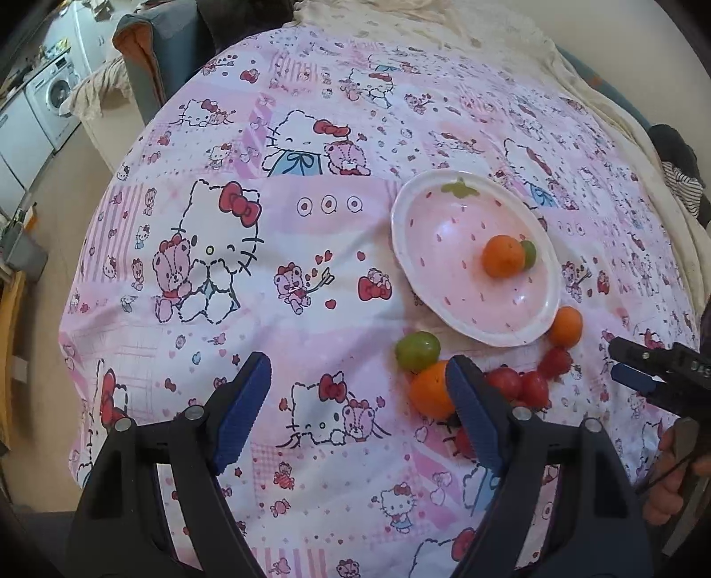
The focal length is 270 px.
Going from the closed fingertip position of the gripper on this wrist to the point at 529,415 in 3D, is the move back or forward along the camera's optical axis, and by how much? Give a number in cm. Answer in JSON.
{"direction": "back", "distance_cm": 6.4}

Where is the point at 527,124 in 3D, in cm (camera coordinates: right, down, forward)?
(32.9, -31.0, 38.5)

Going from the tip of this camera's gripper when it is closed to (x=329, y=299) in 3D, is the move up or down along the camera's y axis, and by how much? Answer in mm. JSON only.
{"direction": "up", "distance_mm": 23}

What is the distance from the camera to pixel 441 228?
26.7 centimetres

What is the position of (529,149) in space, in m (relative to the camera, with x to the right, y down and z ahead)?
(0.281, -0.221, 0.341)

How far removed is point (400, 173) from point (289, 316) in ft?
0.602

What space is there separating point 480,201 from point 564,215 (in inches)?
5.58

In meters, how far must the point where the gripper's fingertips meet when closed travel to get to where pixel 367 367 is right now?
0.065

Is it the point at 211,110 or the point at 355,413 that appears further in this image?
the point at 211,110

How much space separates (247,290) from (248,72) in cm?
31.9

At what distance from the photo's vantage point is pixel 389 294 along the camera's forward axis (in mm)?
212

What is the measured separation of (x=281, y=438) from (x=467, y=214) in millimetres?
280

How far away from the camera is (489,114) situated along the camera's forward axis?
0.371 meters

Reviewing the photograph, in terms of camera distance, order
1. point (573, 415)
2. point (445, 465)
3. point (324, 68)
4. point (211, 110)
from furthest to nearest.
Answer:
1. point (324, 68)
2. point (211, 110)
3. point (573, 415)
4. point (445, 465)

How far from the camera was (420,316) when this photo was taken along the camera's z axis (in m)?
0.218

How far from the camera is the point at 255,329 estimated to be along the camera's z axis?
0.177 m

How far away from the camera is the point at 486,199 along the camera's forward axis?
283 mm

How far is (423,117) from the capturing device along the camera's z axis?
1.116 feet

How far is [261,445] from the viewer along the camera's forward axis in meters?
0.152

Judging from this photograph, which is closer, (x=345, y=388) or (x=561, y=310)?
(x=345, y=388)

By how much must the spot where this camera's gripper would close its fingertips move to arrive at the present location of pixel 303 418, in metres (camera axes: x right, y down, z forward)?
(-0.035, 0.053, 0.032)

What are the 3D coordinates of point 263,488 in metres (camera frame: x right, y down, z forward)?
(-0.064, 0.139, 0.142)

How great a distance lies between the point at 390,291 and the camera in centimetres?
21.3

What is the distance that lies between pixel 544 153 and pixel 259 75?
46.9 centimetres

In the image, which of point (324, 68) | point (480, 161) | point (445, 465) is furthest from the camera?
point (324, 68)

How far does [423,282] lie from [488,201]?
0.146 metres

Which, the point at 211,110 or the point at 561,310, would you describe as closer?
the point at 561,310
